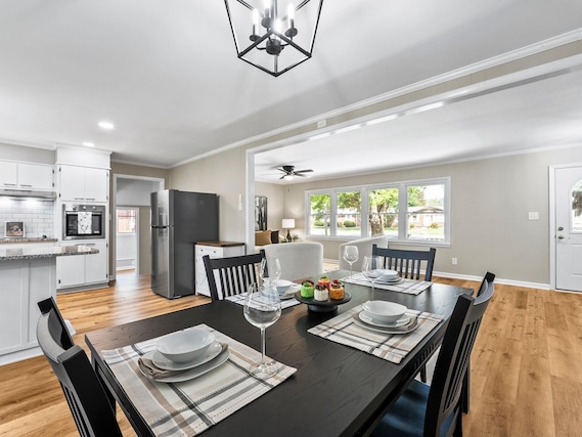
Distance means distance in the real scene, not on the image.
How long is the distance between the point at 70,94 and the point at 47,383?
2.58 m

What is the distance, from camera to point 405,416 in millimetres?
1085

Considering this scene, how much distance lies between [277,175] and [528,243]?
5.40 metres

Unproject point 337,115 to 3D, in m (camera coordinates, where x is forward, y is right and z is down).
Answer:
(3.17, 0.51, -1.15)

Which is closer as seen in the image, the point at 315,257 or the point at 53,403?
the point at 53,403

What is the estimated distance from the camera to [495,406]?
1.84 m

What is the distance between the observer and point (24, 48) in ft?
6.81

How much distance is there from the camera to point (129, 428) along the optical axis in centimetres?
161

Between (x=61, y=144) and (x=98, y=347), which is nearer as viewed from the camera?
(x=98, y=347)

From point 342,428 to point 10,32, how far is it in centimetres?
291

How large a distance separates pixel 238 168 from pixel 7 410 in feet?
11.5

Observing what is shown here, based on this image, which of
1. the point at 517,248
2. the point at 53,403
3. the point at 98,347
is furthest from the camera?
the point at 517,248

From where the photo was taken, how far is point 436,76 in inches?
93.9

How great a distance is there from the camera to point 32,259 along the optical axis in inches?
93.4

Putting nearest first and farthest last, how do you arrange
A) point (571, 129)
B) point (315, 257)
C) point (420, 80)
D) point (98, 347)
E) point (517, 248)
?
point (98, 347) → point (420, 80) → point (315, 257) → point (571, 129) → point (517, 248)

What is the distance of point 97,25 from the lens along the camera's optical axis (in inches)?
71.9

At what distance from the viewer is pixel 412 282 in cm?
191

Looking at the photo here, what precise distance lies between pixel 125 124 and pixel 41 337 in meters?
3.74

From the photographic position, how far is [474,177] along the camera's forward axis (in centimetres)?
549

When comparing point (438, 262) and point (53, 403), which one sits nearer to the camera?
point (53, 403)

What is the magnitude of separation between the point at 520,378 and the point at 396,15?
2.71m

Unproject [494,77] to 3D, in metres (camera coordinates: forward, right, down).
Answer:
(2.15, 1.54, -1.07)

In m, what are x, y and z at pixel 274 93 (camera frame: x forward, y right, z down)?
(2.77, -0.16, -1.22)
